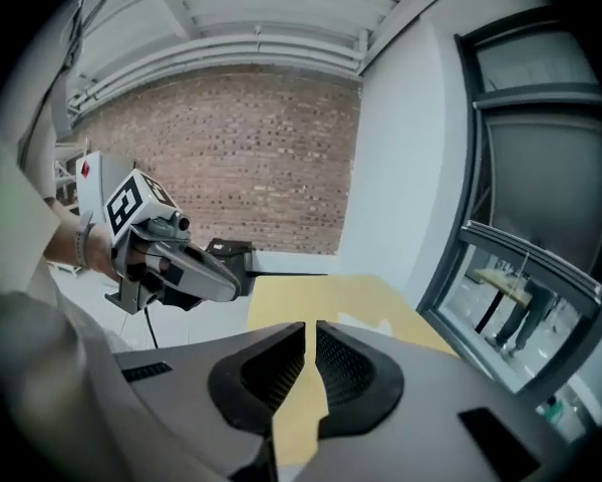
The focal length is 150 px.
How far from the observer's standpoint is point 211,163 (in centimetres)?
149.0

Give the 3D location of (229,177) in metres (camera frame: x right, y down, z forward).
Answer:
(-0.814, -0.722, 1.574)

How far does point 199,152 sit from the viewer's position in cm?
142.1

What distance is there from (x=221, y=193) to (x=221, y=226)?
16.10 inches

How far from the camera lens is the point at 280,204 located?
1.75 m

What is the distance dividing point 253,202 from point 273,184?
0.31 metres

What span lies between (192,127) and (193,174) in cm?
55.3

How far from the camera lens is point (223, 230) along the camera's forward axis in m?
1.81

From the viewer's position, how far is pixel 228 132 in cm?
138.3

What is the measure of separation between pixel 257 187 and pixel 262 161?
295mm

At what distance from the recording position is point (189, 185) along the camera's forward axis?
1550mm

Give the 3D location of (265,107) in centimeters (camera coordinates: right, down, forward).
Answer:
(-39.6, -143.1, 132.4)

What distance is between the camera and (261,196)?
1696 mm

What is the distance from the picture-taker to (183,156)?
1405mm

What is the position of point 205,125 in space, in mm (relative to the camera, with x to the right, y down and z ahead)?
(-1078, -1296, 1313)

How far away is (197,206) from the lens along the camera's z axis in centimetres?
165.9
